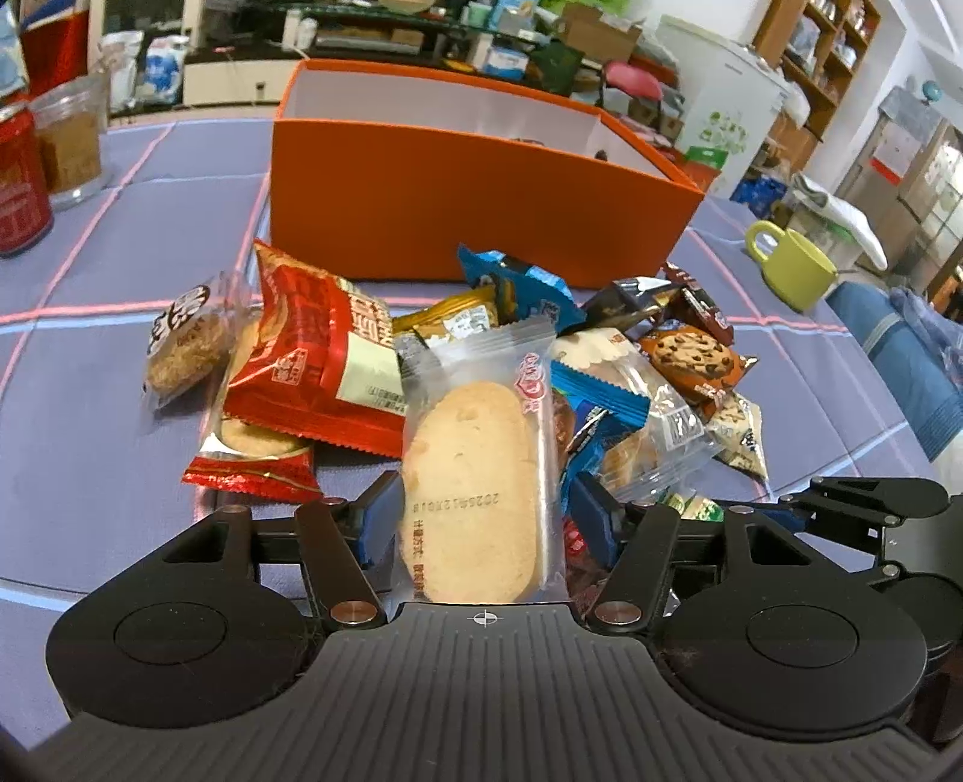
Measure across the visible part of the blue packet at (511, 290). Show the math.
Real size: about 6.7 cm
Endpoints: (463, 271), (584, 321)
Size in the image = sqrt((584 - 463)^2 + (321 - 271)^2) = 131 px
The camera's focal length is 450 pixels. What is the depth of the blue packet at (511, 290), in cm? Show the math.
Distance from the camera = focal length * real size / size in the image = 450 * 6.7 / 131 = 23.0 cm
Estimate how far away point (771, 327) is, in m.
0.407
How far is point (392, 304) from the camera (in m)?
0.260
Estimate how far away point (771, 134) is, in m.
1.948
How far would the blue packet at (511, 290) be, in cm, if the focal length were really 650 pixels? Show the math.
Distance from the camera = focal length * real size / size in the image = 650 * 6.7 / 131 = 33.2 cm
